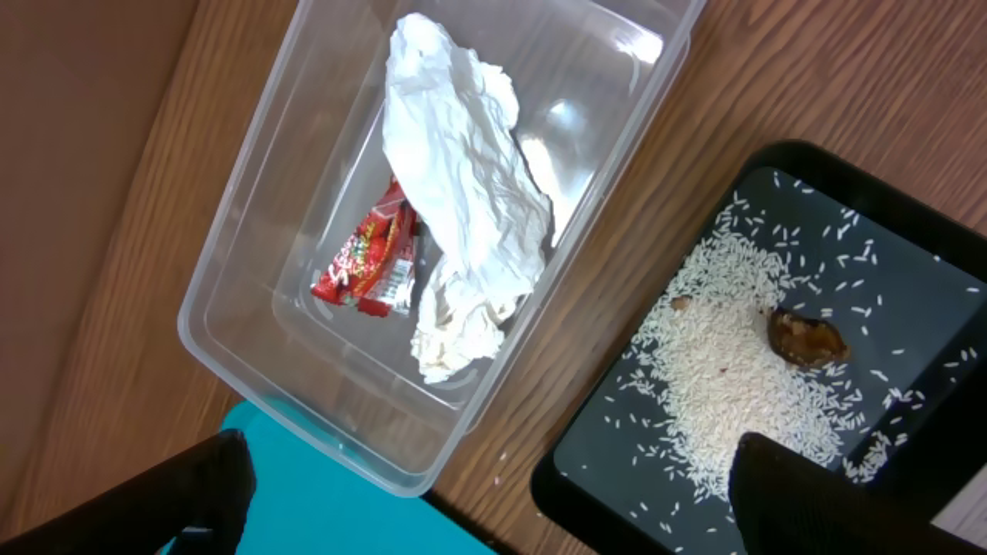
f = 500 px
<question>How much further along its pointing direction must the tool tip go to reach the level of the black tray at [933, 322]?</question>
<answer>It's 0.181 metres.</answer>
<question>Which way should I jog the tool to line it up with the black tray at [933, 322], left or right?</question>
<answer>The black tray at [933, 322]? right.</answer>
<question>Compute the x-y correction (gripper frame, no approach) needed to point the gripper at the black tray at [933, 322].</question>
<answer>Move the gripper 0.258 metres right and 0.074 metres down.</answer>
